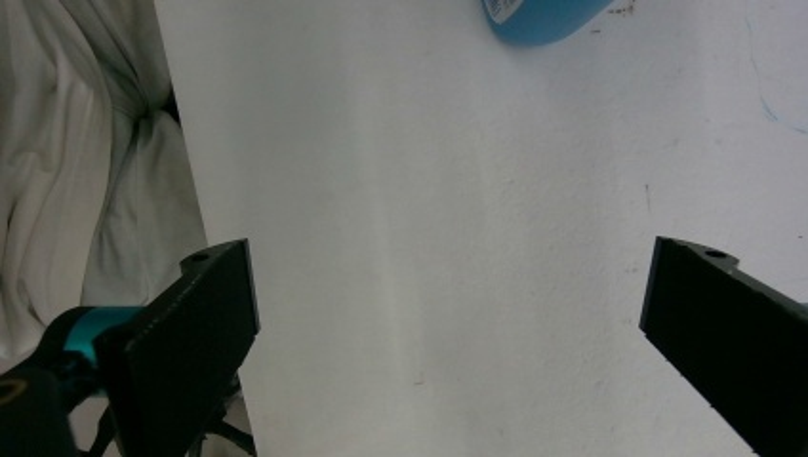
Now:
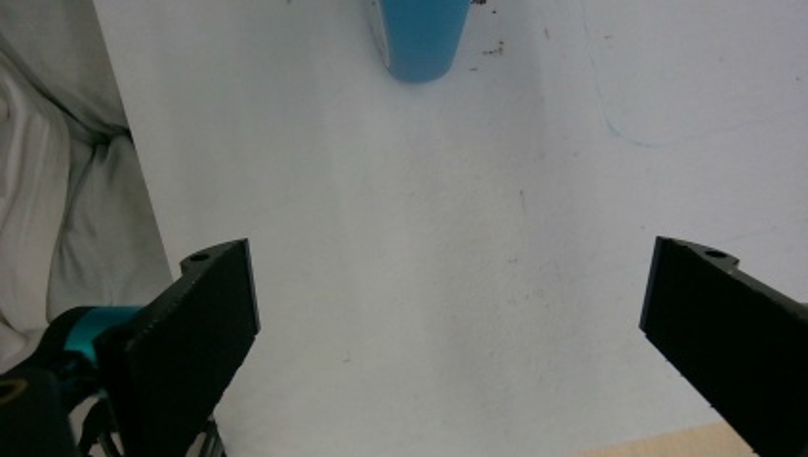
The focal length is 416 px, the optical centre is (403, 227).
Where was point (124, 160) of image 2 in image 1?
[170, 142]
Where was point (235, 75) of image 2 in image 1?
[308, 34]
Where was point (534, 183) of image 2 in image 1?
[664, 175]
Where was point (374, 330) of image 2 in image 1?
[456, 345]
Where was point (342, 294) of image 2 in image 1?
[420, 299]
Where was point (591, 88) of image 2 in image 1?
[745, 59]
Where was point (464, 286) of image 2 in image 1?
[569, 298]
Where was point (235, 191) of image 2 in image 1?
[300, 171]
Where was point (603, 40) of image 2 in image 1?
out of view
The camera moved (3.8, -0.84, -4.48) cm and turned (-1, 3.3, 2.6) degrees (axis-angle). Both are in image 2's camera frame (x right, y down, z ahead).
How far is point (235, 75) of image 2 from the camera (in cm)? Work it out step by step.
Same point in image 1: (308, 34)
Lens distortion: small
With the camera's turn undone = (308, 34) rotated by (1, -3.3, -2.6) degrees = (272, 27)
Parallax in y = 27 − 75 = -48 px
Pixels from centre = 27 − 227 = -200 px
Depth = (focal length × move down − pixels from centre × move ahead) / parallax = (416 × (-0.84) − (-200) × (-4.48)) / (-48) = (-349.44 − 896) / (-48) = -1245.44 / (-48) = 25.9 cm
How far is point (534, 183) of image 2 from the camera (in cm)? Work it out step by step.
Same point in image 1: (664, 175)
Lens distortion: small
With the camera's turn undone = (664, 175) rotated by (1, -3.3, -2.6) degrees = (630, 159)
Parallax in x = 630 − 534 = 96 px
Pixels from centre = 630 − 403 = 227 px
Depth = (focal length × move right − pixels from centre × move ahead) / parallax = (416 × 3.8 − 227 × (-4.48)) / 96 = (1580.8 − (-1016.96)) / 96 = 2597.76 / 96 = 27.1 cm
